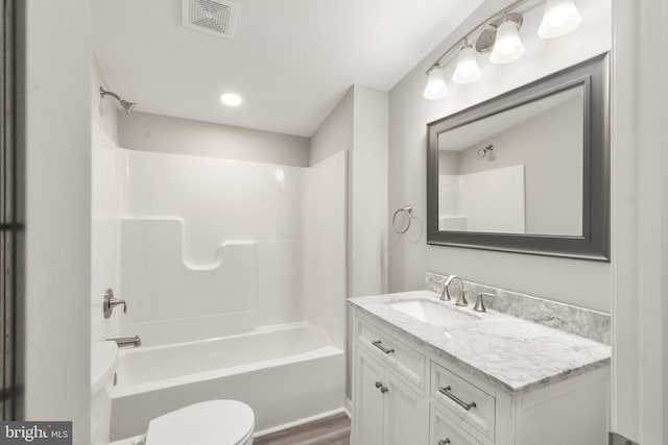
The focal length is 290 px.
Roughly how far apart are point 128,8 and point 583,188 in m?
2.25

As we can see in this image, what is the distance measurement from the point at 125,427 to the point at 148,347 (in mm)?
803

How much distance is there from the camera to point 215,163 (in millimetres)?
2635

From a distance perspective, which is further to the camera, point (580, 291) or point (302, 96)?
point (302, 96)

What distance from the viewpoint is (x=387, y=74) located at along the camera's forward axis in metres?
2.10

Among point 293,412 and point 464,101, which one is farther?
point 293,412

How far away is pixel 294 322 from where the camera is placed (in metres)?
2.92

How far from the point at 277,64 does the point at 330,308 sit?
1.83m

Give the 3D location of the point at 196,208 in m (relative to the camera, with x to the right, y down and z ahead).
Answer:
(-1.20, -0.12, 2.57)

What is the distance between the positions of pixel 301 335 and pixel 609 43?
2712 mm

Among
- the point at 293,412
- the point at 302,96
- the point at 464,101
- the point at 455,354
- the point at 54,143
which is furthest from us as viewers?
the point at 302,96

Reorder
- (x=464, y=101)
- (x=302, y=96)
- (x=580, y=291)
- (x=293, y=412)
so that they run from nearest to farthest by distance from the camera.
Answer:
(x=580, y=291), (x=464, y=101), (x=293, y=412), (x=302, y=96)

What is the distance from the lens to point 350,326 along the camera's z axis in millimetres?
2152

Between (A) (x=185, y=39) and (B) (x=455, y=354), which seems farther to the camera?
(A) (x=185, y=39)

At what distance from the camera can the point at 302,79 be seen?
6.98ft

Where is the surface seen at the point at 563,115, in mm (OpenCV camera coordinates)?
(947, -444, 1218)

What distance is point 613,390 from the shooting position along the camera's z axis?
380mm

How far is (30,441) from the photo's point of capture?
35 centimetres

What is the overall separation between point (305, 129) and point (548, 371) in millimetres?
2599

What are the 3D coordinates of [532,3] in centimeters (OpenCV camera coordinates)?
(86, -95, 128)

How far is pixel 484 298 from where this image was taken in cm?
150

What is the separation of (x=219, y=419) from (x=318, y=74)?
6.99 ft

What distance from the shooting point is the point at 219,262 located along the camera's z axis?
2.63 m
